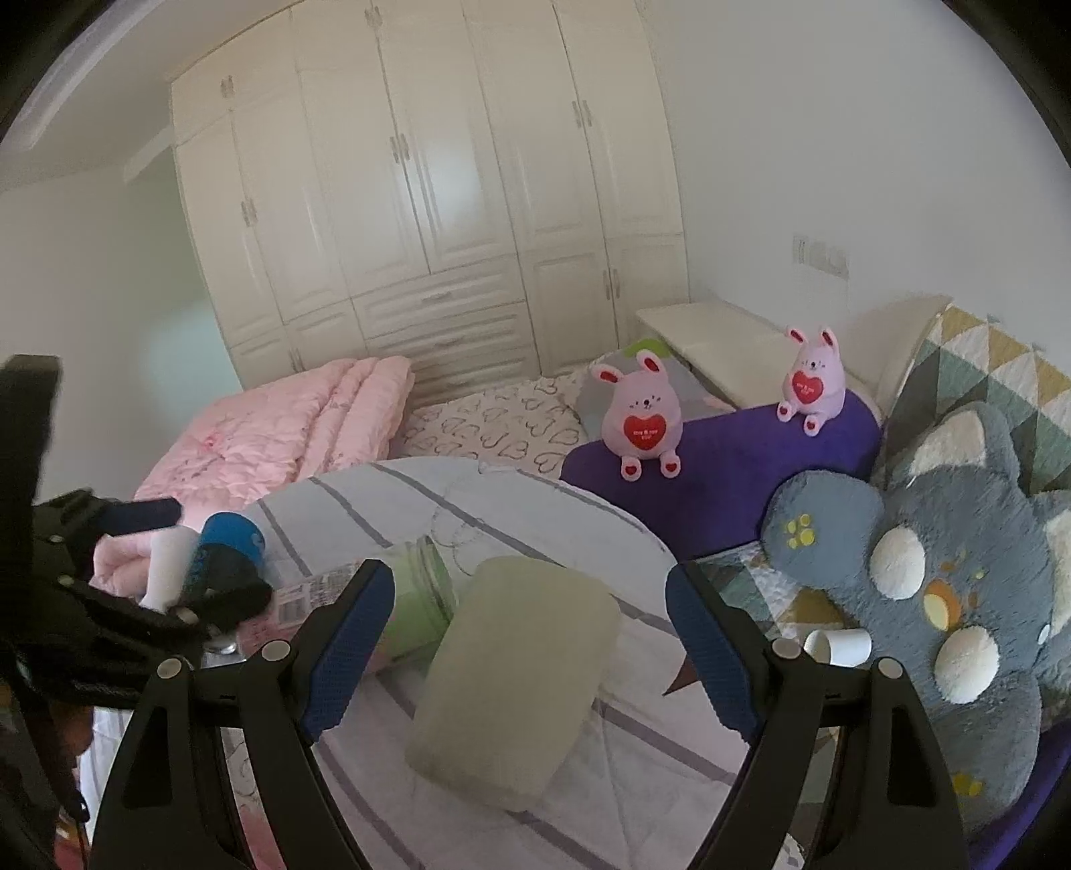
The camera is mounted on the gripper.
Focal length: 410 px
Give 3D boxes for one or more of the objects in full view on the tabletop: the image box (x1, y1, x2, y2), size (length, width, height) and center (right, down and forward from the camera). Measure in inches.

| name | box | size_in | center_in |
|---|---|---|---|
| beige container | [406, 557, 621, 811] | [3.9, 2.6, 2.8] | [-0.3, 4.4, 6.0] |

